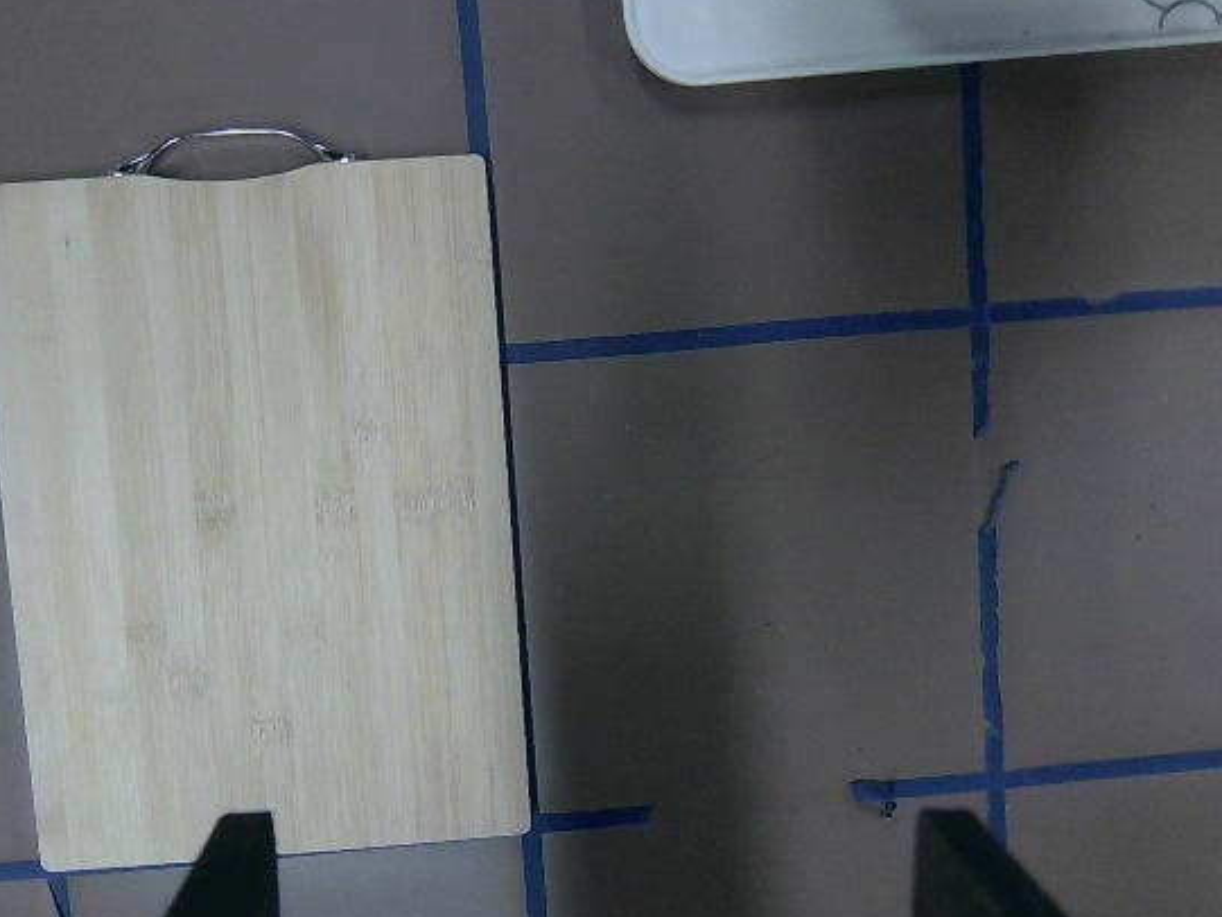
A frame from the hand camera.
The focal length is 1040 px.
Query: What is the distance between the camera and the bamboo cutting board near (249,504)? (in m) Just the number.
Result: 0.506
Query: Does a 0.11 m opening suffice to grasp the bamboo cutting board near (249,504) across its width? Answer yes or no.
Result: No
